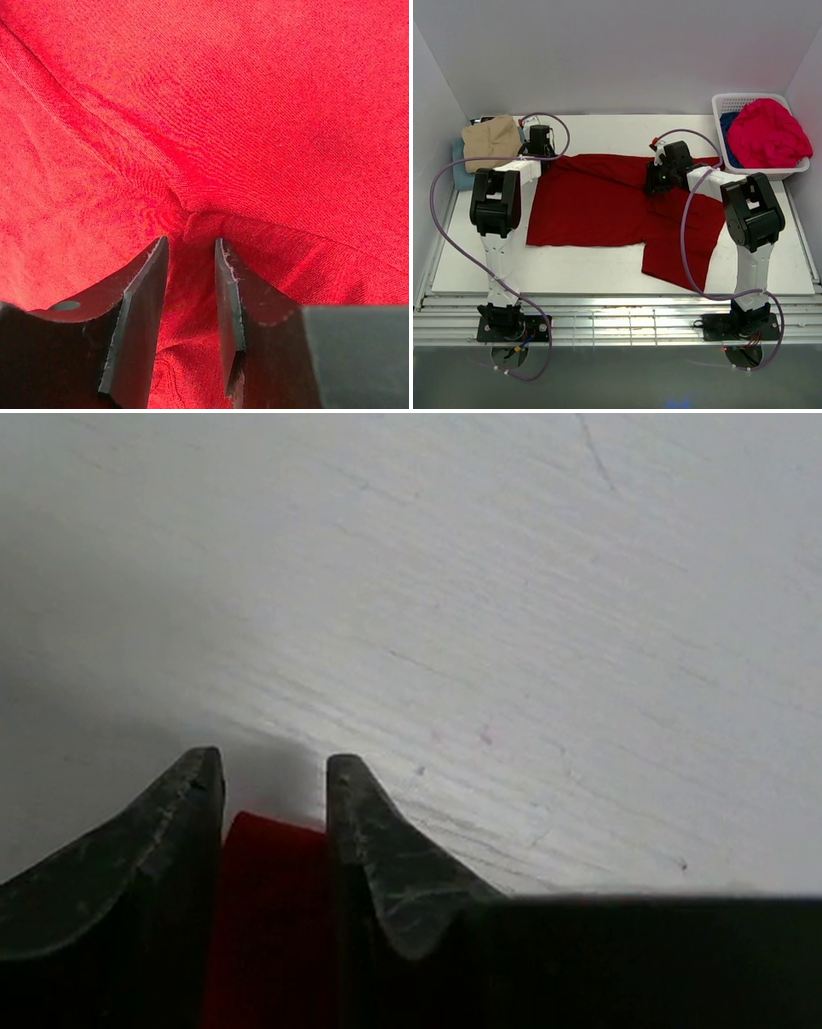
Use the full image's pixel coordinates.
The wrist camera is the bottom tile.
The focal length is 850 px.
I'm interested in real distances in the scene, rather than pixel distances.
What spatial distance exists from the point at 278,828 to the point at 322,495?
69 mm

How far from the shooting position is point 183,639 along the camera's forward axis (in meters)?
0.163

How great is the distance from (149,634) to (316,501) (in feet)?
0.145

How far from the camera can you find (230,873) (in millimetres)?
161

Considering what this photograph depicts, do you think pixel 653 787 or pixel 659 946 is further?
pixel 653 787

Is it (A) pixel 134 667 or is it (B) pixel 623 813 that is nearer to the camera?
(A) pixel 134 667

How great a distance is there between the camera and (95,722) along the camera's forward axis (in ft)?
0.519

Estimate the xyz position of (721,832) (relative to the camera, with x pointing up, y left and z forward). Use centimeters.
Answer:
(-2.4, -6.8, 19.8)

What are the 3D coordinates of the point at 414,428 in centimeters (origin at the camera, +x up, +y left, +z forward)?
(6.2, -0.1, 17.8)

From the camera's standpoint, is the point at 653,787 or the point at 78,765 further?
the point at 653,787

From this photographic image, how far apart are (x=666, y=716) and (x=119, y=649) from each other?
0.390ft

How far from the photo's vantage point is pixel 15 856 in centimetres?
15.4

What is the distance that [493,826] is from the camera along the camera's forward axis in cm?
18.2

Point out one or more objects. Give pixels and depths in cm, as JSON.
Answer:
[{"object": "white bench", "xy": [533, 476], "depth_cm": 18.6}]

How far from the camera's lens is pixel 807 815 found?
8.06 inches

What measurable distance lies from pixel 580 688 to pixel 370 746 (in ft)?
0.160

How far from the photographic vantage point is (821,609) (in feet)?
0.679

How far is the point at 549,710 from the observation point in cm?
18.7
